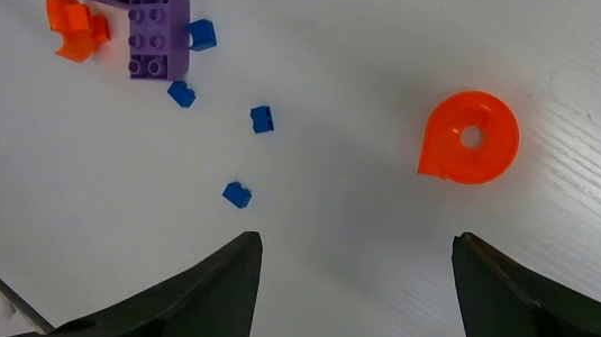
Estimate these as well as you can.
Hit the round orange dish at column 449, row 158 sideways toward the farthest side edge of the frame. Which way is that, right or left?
left
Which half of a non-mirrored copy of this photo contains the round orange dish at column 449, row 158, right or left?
right
